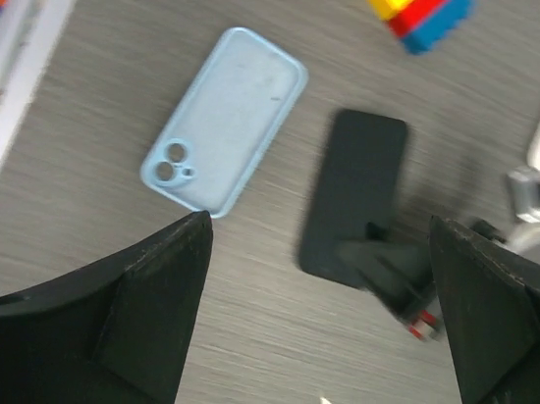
Question: How much further along its pointing direction must the tool tip go to reach the level of the light blue case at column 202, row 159?
Answer: 15.4 cm

Question: Which way is the light blue case, left or right of the gripper jaws?
Answer: Left

